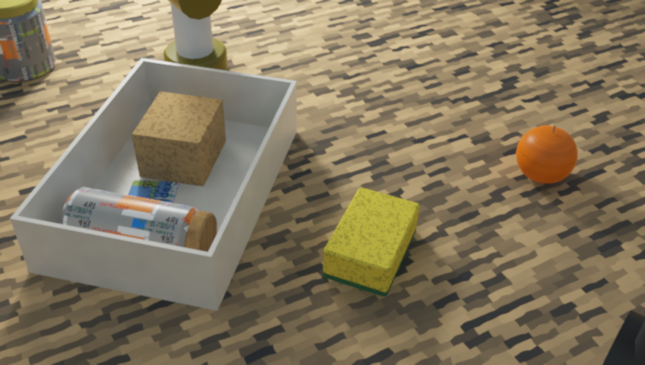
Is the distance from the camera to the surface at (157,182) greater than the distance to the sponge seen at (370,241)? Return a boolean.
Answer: true
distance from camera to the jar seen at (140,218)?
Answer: About 71.1 cm.
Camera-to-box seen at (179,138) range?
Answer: Roughly 80.1 cm.
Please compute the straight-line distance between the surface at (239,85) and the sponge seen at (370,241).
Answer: That's roughly 28.9 cm.
